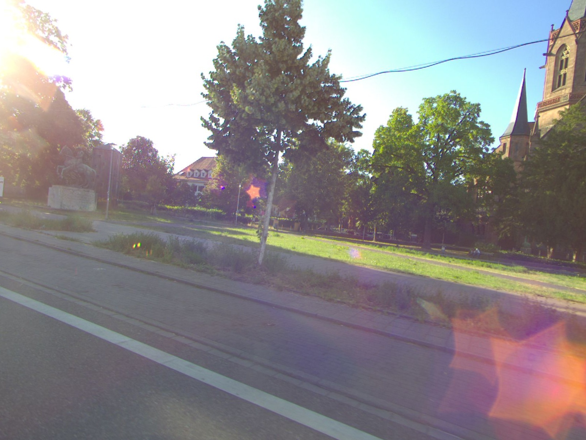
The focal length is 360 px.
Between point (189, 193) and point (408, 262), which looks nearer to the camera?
point (408, 262)

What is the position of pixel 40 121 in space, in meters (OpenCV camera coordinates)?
(-21.56, -8.09, 30.71)

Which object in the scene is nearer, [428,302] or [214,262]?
[428,302]

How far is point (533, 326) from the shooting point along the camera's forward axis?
640 centimetres

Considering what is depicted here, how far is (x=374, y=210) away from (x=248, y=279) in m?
34.9

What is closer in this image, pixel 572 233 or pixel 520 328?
pixel 520 328

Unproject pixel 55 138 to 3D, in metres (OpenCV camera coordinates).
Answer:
(-25.89, -8.55, 39.16)

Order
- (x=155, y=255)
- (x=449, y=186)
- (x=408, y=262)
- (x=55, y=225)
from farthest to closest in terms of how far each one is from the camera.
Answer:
(x=449, y=186)
(x=408, y=262)
(x=55, y=225)
(x=155, y=255)

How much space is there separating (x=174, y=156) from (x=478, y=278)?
2504 inches

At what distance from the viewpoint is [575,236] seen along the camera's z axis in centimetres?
3162

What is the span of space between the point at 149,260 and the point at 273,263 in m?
3.29

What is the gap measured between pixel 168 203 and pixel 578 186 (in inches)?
2310

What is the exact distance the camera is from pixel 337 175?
43824mm

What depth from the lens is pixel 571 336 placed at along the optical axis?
5.86 metres

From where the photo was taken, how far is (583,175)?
33054 mm

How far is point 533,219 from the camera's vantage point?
33822 mm

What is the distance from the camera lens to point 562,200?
31.5 metres

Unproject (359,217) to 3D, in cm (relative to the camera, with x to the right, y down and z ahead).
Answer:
(770, -21, 4211)

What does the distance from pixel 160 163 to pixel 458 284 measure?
6389cm

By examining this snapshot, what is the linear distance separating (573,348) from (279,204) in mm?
39354

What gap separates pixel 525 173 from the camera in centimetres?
3578

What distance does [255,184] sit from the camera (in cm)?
4950

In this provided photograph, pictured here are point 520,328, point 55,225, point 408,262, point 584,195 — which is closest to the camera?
point 520,328
